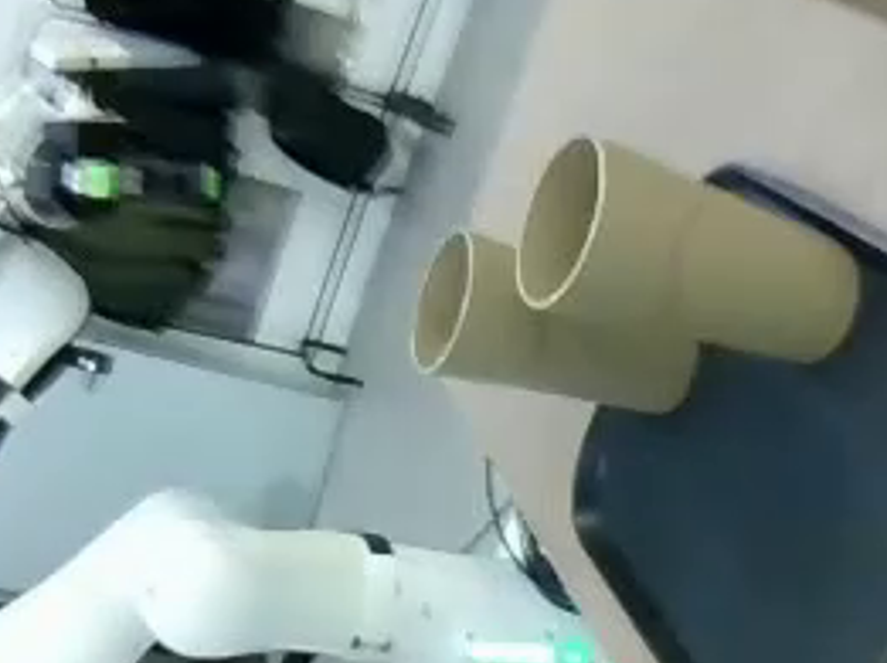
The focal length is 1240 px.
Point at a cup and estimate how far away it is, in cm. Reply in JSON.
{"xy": [637, 249], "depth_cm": 54.1}
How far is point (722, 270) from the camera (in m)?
0.56
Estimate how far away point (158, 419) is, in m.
4.32
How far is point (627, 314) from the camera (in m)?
0.57
